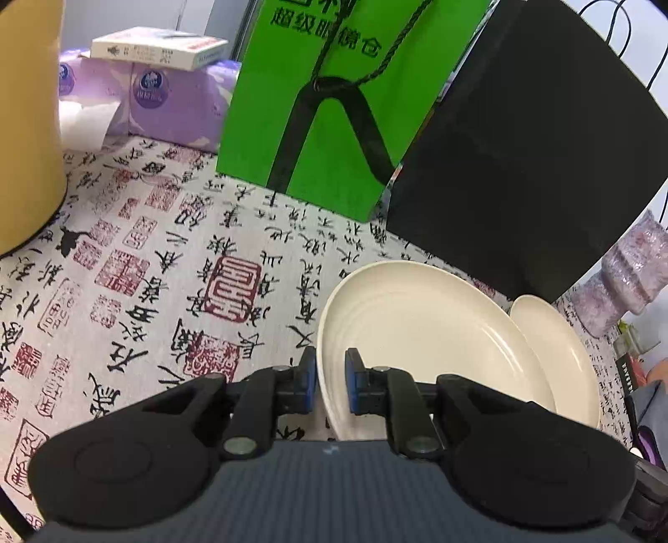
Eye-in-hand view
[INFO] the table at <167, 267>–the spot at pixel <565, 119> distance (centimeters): 38.9
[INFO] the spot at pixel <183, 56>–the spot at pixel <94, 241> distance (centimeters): 19.2
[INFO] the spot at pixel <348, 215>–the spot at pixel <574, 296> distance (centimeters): 49.3
